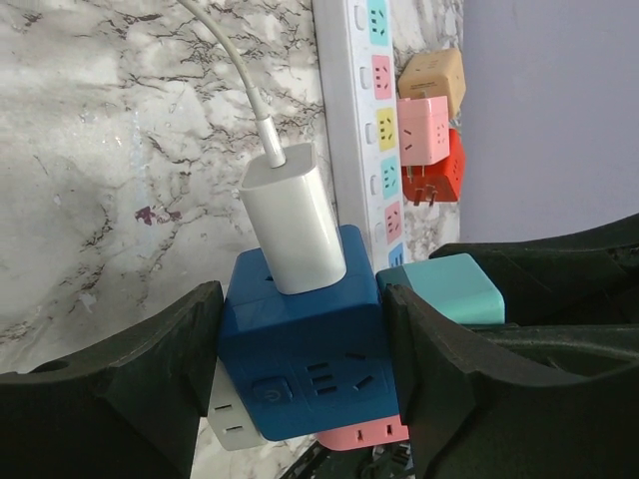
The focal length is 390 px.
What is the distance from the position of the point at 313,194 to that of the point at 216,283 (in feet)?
0.179

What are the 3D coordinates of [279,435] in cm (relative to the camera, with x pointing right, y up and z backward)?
(-1.7, -7.2, -14.7)

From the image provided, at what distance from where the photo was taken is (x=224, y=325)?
131 mm

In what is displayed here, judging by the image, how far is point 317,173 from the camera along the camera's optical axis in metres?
0.121

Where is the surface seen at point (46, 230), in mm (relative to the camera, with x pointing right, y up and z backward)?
(-110, 6, -154)

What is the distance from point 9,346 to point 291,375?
0.356 ft

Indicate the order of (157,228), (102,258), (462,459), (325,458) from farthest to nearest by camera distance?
(325,458) → (157,228) → (102,258) → (462,459)

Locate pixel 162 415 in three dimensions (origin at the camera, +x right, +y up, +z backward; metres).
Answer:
(-0.038, -0.041, -0.092)

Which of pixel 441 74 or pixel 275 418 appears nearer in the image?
pixel 275 418

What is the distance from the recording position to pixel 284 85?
0.268m

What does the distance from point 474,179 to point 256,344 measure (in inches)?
25.46

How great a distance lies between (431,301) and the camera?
0.152 metres

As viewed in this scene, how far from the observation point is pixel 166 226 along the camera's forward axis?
19.9 centimetres

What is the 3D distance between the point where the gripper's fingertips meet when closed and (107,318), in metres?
0.096

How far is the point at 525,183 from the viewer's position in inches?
25.44

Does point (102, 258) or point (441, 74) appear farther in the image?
point (441, 74)

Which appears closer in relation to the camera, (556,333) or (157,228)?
(556,333)

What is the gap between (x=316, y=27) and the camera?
29.0 centimetres

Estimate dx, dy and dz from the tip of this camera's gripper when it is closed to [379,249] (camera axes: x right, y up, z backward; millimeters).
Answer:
(57, 14, -194)

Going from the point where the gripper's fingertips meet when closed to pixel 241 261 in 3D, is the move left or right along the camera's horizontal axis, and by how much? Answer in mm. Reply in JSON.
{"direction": "left", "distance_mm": 27}

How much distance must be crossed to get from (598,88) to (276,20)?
54.5cm

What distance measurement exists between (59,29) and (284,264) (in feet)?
0.432

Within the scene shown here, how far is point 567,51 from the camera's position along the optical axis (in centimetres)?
58.1

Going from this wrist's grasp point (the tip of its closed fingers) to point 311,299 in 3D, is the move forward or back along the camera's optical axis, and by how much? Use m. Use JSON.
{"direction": "back", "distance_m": 0.021}

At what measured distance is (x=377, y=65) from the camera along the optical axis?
0.317 meters

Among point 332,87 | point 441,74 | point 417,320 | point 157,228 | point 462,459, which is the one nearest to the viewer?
point 462,459

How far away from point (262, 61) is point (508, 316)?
21.3 cm
